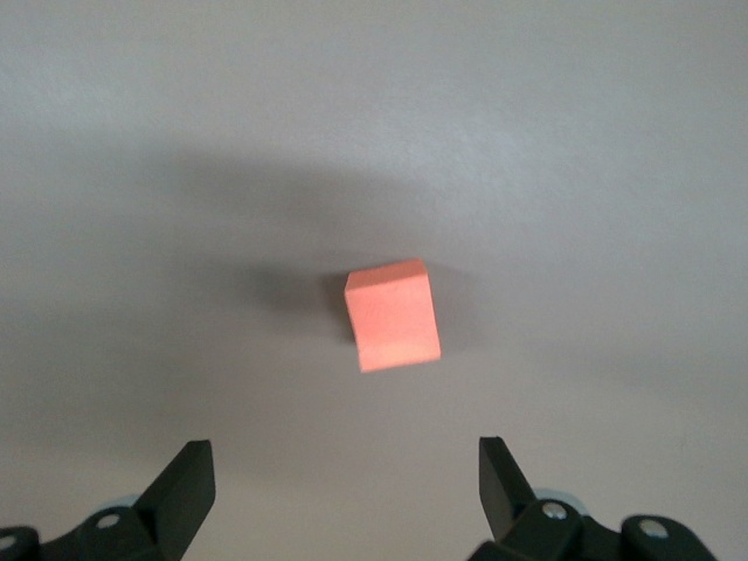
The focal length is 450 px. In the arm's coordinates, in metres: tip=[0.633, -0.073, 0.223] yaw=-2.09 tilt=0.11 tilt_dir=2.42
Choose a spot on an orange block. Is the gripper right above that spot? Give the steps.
Orange block: pixel (388, 298)
Spot straight below the gripper: (364, 316)
Gap right in the image ≈ 0.018 m
Gap up in the image ≈ 0.014 m
Image right, in the arm's axes = (cos(yaw), sin(yaw)) = (cos(-2.09), sin(-2.09)) = (-0.496, -0.868)
Image up, in the arm's axes = (-sin(yaw), cos(yaw)) = (0.868, -0.496)
Move = gap right × image right + gap up × image up = 0.018 × (-0.496, -0.868) + 0.014 × (0.868, -0.496) = (0.003, -0.023) m
Target = tip + move = (0.633, -0.073) + (0.003, -0.023) = (0.636, -0.096) m
Distance to move = √(0.003² + (-0.023)²) = 0.023 m
Lined up (within 0.02 m)? 0.023 ≥ 0.02, so no
